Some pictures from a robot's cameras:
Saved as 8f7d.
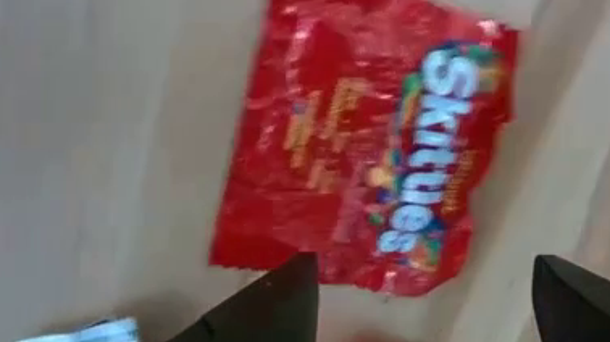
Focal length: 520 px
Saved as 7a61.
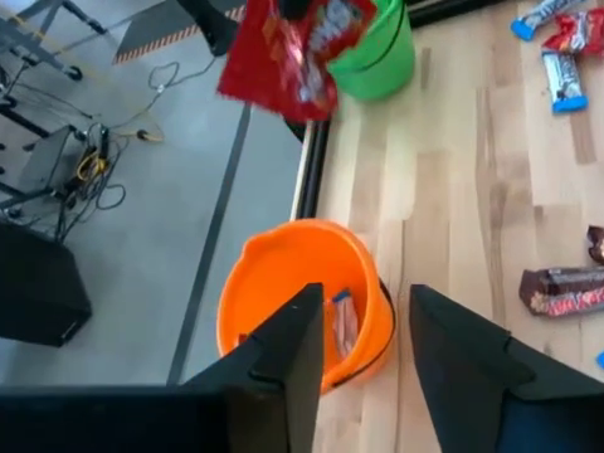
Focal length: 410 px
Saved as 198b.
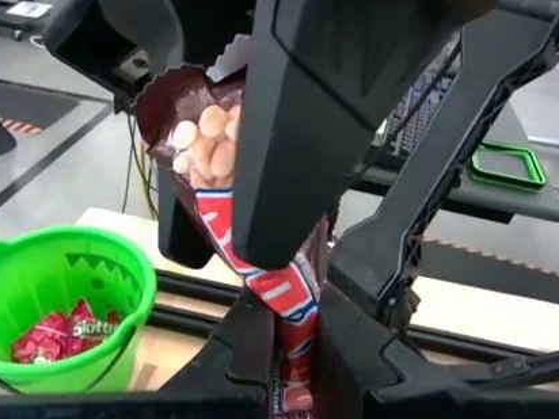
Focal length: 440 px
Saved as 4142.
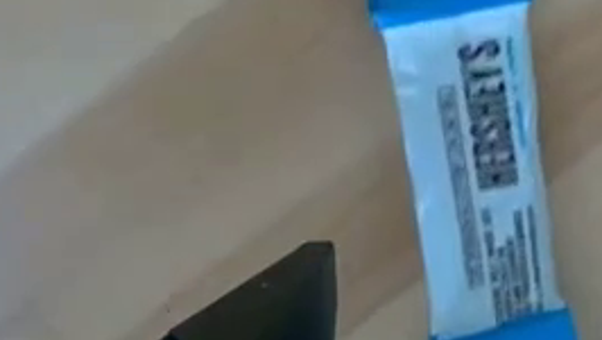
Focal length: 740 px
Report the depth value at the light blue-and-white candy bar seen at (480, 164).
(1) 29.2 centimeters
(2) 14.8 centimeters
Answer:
(2) 14.8 centimeters
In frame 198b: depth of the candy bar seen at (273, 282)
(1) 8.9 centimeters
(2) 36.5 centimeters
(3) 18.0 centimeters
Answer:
(1) 8.9 centimeters
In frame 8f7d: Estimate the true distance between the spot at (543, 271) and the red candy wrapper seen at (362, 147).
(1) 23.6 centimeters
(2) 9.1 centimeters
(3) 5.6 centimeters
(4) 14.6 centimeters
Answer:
(3) 5.6 centimeters
